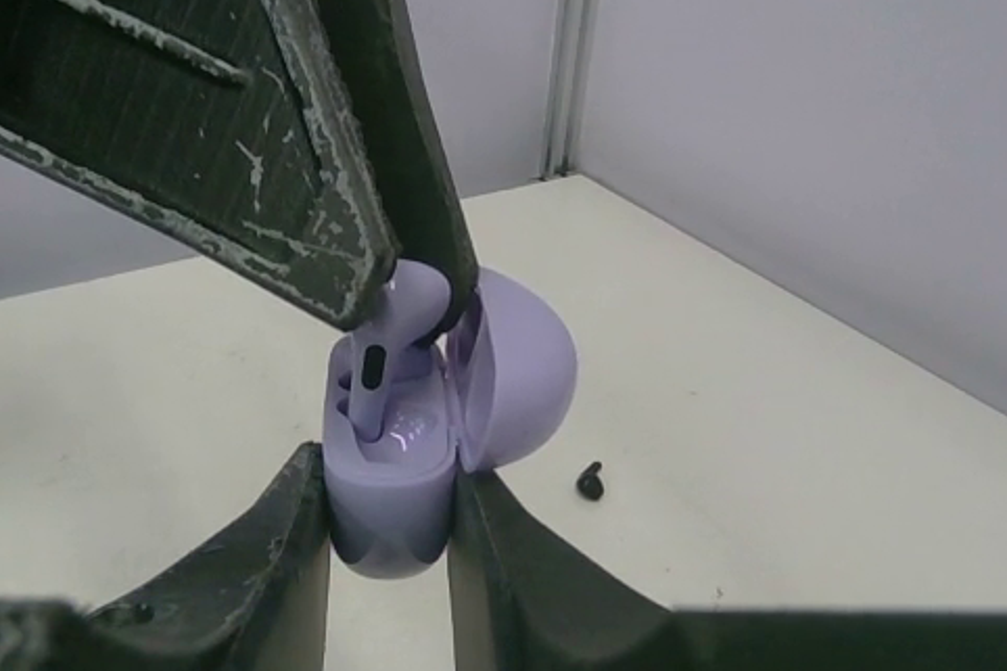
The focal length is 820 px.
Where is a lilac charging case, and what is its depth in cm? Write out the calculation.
Location: (473, 408)
Opposite edges: (333, 510), (532, 293)
Size in pixels = √((532 - 333)² + (510 - 293)²) = 294 px
True size ≈ 4.6 cm
Depth = focal length × true size / size in pixels = 820 × 4.6 / 294 = 12.8 cm
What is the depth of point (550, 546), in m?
0.097
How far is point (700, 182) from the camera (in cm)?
76.7
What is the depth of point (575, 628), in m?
0.072
